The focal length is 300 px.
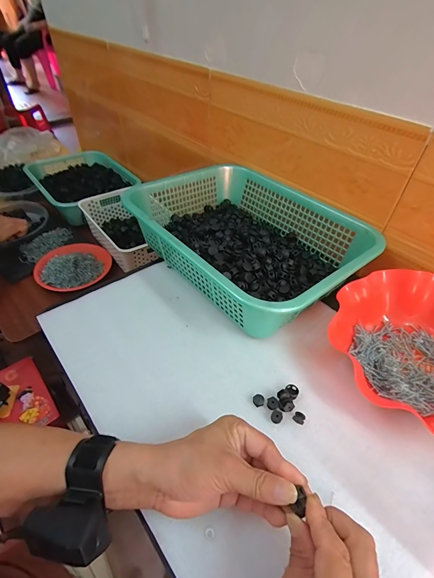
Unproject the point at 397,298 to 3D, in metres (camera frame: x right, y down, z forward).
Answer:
(0.275, 0.014, 0.459)

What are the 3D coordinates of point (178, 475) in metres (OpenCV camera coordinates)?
(-0.033, 0.157, 0.255)

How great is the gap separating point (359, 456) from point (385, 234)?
349 mm

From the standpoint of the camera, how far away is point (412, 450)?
0.34m

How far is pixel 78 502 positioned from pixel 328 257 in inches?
20.22

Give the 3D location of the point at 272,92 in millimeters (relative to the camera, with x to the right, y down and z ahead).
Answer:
(101, -359, 551)

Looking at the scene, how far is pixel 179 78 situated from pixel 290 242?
760 mm

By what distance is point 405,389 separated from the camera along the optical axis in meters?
0.36

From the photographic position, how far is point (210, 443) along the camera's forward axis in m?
0.27

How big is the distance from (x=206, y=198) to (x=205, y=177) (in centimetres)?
4.5

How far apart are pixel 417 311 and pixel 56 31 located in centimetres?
152.1

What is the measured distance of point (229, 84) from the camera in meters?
0.62

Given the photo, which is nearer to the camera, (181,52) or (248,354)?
(248,354)

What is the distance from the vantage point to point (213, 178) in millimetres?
660

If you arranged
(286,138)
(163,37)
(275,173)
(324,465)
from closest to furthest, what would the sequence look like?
(324,465) → (286,138) → (275,173) → (163,37)

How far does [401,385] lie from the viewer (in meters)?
0.37

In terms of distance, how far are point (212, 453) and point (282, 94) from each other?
575 millimetres

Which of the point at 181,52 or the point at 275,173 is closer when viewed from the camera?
the point at 275,173

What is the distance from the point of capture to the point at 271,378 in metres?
0.40

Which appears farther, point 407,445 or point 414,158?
point 414,158

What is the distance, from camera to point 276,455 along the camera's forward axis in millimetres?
271

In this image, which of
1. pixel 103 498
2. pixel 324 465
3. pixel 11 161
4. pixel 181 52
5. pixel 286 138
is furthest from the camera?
pixel 11 161

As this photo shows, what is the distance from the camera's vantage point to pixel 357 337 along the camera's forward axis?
41.9cm
